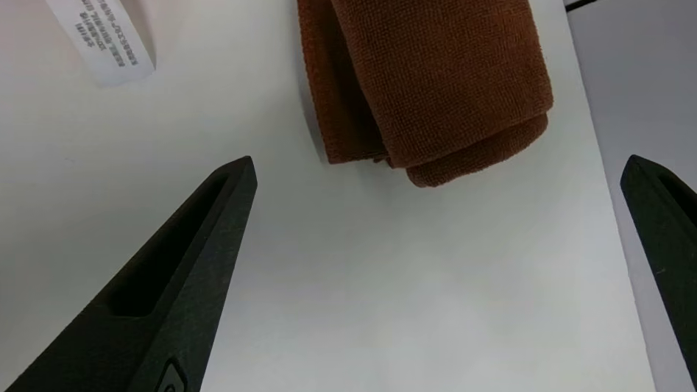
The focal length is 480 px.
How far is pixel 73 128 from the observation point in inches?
7.34

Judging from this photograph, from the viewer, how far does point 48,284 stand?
18.8cm

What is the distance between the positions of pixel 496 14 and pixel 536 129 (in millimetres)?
46

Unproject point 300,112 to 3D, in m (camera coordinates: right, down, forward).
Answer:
(-0.020, -0.037, 0.211)

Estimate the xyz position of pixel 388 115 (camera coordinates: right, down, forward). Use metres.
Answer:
(0.015, -0.030, 0.175)

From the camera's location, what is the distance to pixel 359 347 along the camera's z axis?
229mm

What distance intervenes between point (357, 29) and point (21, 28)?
0.389ft

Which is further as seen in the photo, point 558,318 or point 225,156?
point 558,318

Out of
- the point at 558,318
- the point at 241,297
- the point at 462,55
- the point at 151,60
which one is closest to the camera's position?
the point at 462,55

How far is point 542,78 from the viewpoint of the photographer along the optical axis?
0.570 feet

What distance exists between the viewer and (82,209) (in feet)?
0.62

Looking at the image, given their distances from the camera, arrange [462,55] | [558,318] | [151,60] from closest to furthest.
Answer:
[462,55] < [151,60] < [558,318]

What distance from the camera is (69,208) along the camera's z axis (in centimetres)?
18.8

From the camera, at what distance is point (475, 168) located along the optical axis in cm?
17.9

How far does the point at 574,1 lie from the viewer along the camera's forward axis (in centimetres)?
23.8

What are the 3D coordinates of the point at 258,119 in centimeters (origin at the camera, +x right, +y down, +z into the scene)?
(-3.7, -3.2, 20.6)

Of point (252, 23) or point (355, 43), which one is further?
point (252, 23)

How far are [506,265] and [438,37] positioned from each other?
138 mm

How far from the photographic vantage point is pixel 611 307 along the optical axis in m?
0.28

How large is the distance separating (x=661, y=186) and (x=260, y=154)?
0.504 ft

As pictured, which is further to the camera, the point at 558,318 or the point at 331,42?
the point at 558,318

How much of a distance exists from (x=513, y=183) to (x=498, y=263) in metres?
0.04

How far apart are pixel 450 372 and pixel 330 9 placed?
0.18m
